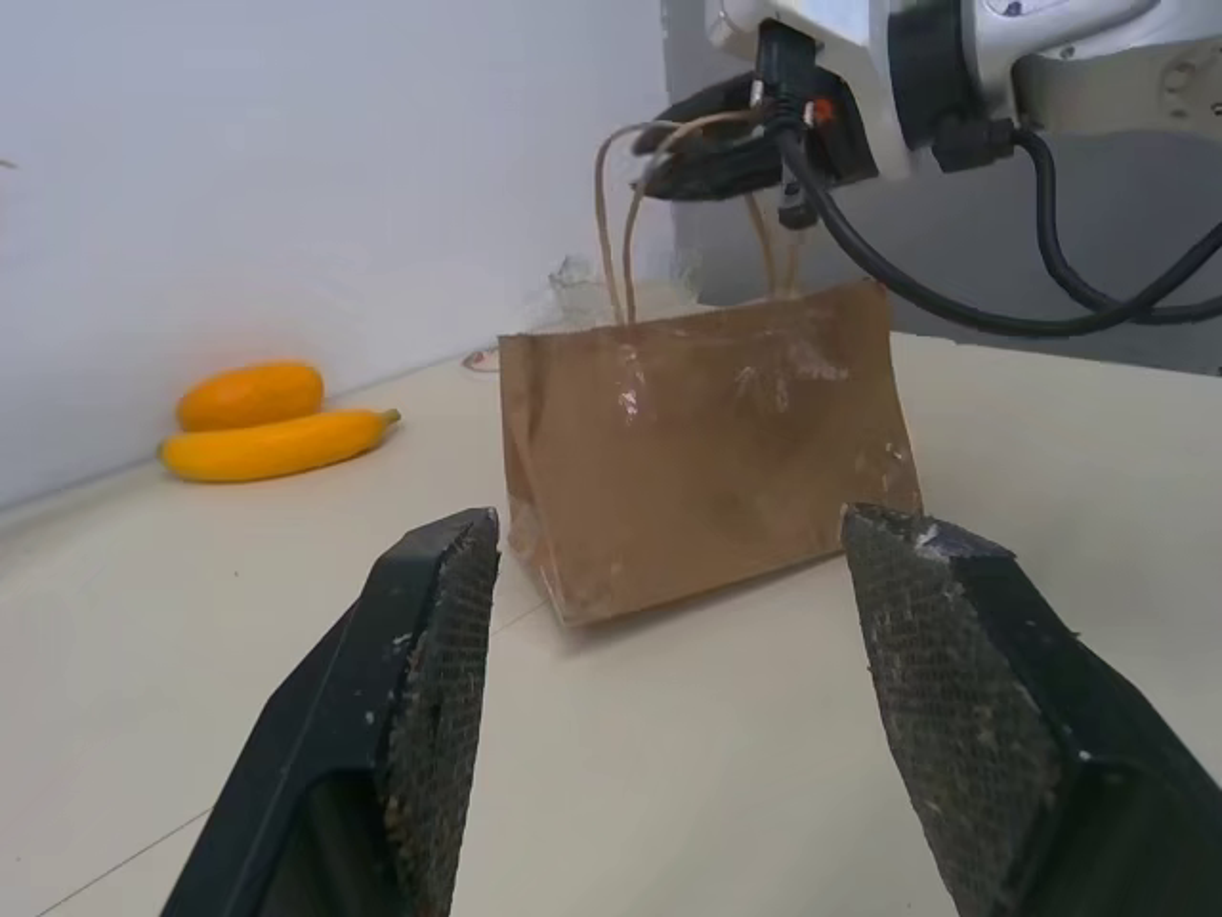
### Before the grasp: does the bag at (707, 449) fit within a 70 mm grip aperture?
no

### Tell me how far into the scene the bag at (707, 449) sits, measured from the camera. I need it in millimeters. Roughly is fine.
about 341 mm

### The bag at (707, 449): how long in millimeters? Roughly is fine.
about 199 mm

